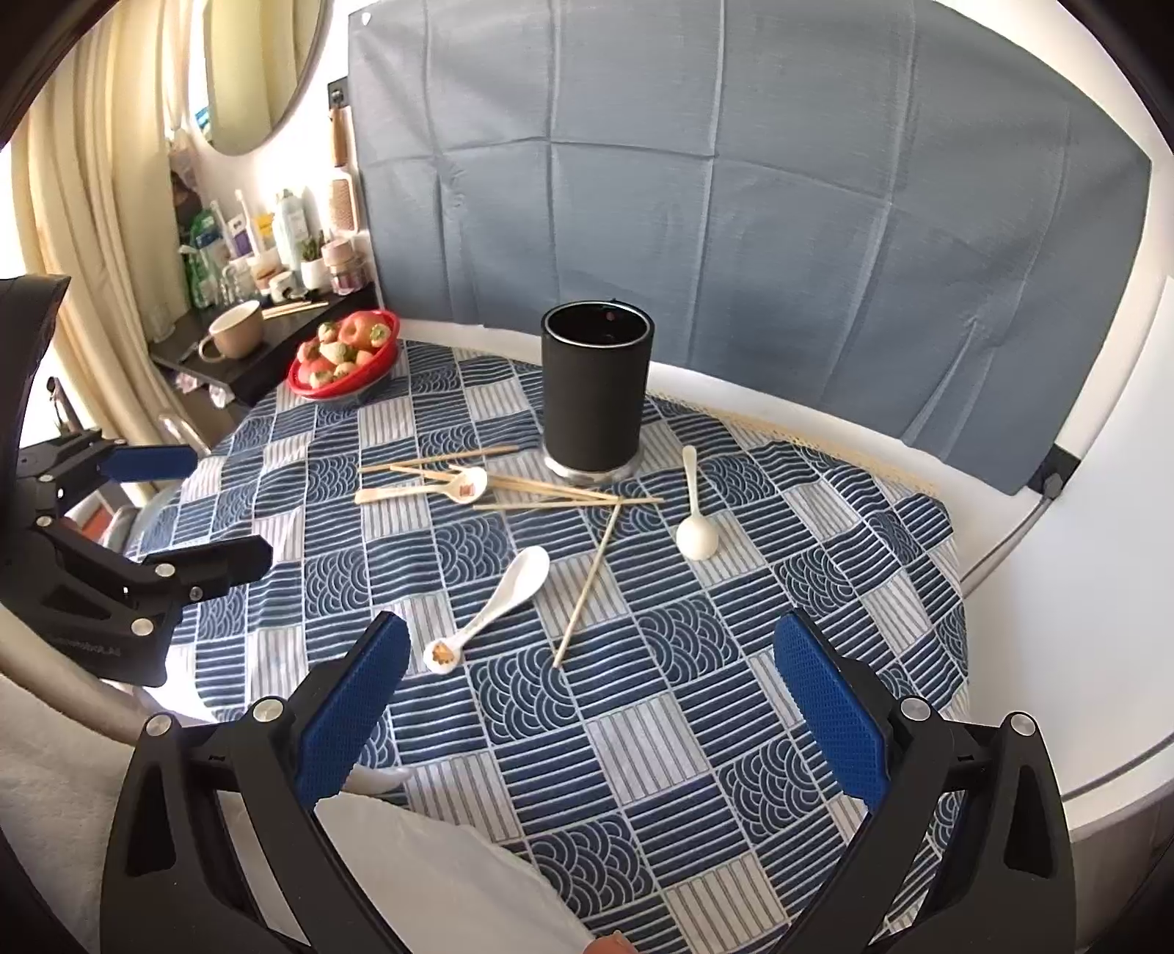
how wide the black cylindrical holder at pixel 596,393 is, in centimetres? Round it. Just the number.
10

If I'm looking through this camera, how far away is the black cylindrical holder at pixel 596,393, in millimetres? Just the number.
407

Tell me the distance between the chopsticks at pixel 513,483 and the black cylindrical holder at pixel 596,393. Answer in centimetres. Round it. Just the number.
14

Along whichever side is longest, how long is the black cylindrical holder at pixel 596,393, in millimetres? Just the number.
190

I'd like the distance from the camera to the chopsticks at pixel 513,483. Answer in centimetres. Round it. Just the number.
48

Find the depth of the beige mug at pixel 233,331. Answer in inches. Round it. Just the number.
21

